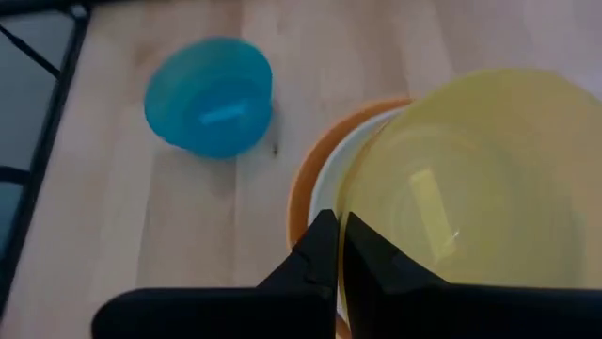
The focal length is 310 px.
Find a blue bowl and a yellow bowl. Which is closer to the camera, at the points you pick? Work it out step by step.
Blue bowl: at (209, 94), depth ≈ 32.8 cm
Yellow bowl: at (480, 179), depth ≈ 13.8 cm
Compare the depths: 13.8 < 32.8
Answer: yellow bowl
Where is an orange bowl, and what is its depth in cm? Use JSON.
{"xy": [303, 184], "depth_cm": 20.2}
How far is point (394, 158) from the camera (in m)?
0.135
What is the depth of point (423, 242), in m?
0.136
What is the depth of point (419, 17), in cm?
34.3
